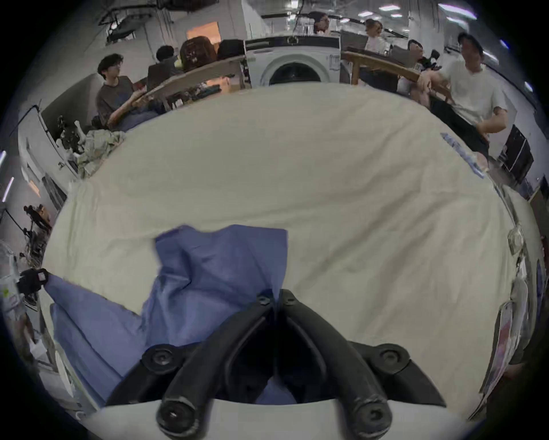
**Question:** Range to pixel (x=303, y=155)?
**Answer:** 21.7 cm

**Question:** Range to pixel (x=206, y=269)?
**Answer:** 12.3 cm

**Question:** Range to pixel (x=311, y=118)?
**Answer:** 28.2 cm

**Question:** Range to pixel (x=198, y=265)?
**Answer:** 12.4 cm

